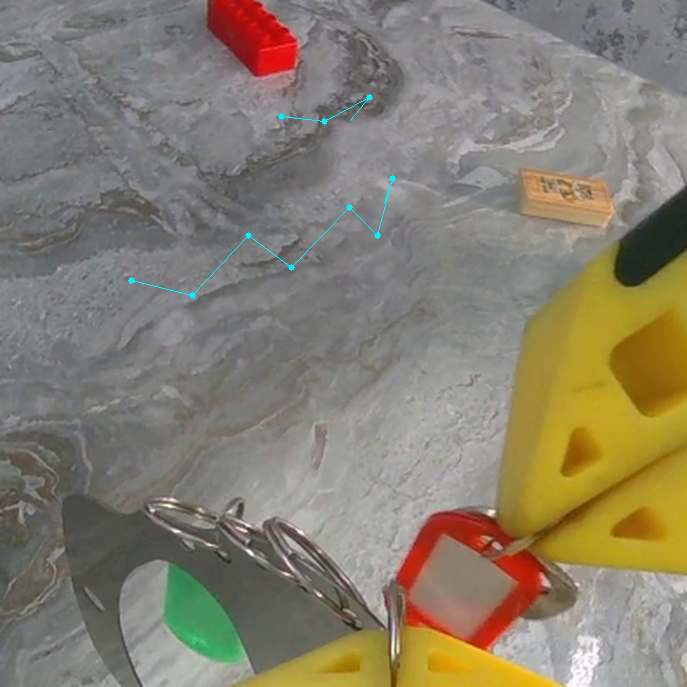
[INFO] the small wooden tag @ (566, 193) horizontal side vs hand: right
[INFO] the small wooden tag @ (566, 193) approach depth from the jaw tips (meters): 0.387
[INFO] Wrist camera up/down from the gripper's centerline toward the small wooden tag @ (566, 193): up
